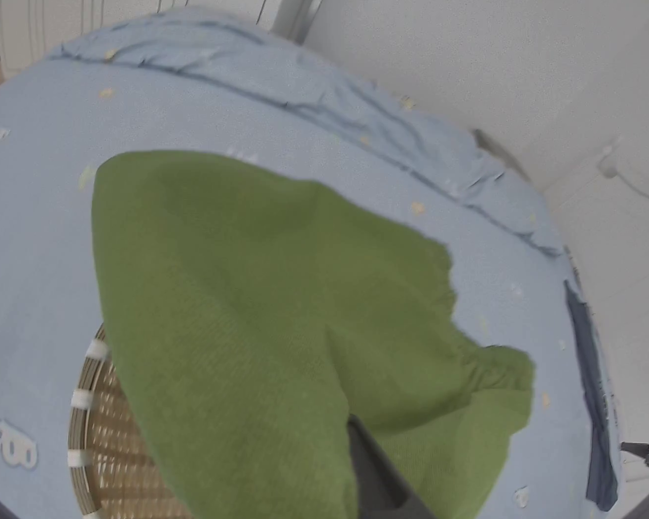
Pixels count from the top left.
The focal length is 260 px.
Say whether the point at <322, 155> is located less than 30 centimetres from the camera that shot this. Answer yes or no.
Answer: no
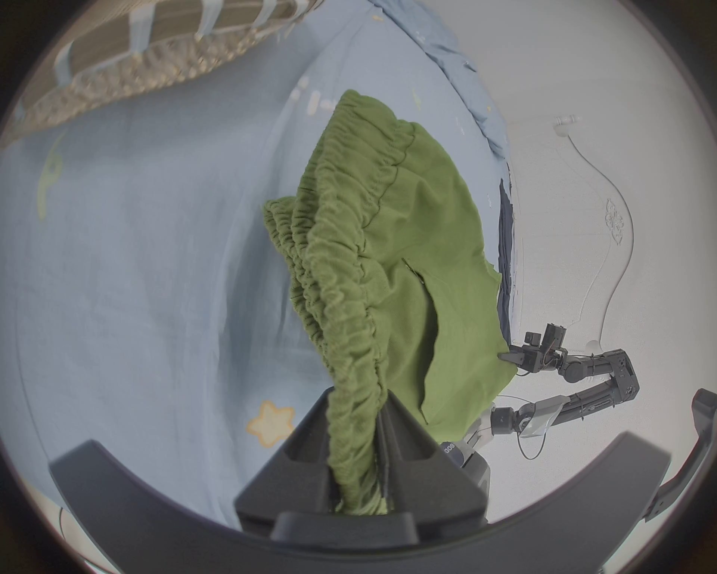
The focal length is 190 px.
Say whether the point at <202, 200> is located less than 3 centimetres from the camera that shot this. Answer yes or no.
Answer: no
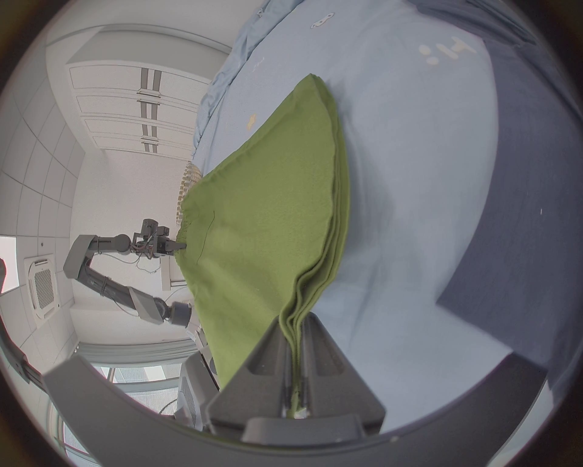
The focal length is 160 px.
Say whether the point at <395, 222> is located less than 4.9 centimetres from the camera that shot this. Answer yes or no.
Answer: no
